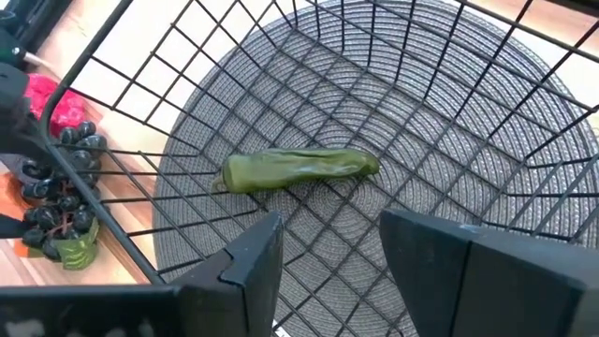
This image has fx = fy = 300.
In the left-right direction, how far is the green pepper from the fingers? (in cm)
1.4 centimeters to the left
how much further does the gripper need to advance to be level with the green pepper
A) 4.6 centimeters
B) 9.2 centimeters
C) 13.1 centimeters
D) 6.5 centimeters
C
